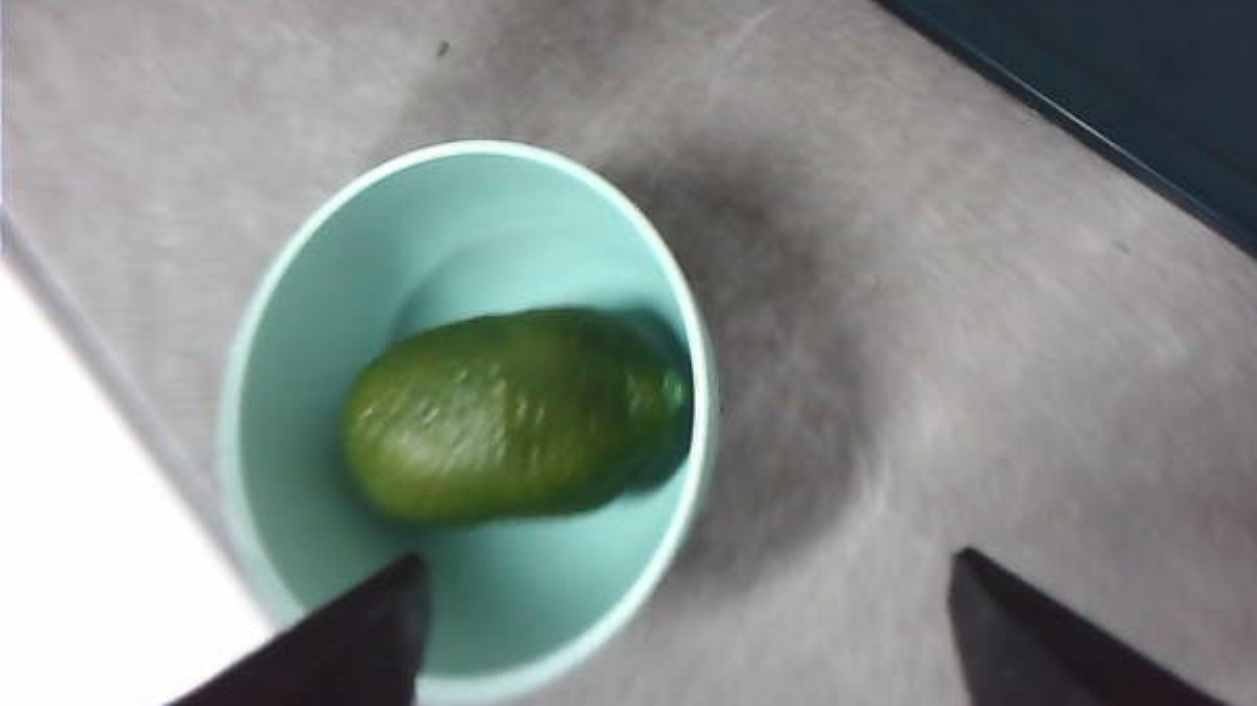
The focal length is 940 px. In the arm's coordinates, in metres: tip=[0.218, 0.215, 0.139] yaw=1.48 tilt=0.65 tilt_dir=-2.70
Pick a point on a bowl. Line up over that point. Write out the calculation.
Bowl: pixel (273, 549)
Going straight down, the gripper lands at: (856, 559)
Gap right in the image ≈ -0.121 m
Gap up in the image ≈ 0.000 m
Image right, in the arm's axes = (cos(yaw), sin(yaw)) = (cos(1.48), sin(1.48)) = (0.091, 0.996)
Image up, in the arm's axes = (-sin(yaw), cos(yaw)) = (-0.996, 0.091)
Move = gap right × image right + gap up × image up = -0.121 × (0.091, 0.996) + 0.000 × (-0.996, 0.091) = (-0.011, -0.121) m
New position = tip + move = (0.218, 0.215) + (-0.011, -0.121) = (0.207, 0.094) m
Distance to move = √((-0.011)² + (-0.121)²) = 0.121 m
Lined up already (within 0.02 m)? 0.121 ≥ 0.02, so no
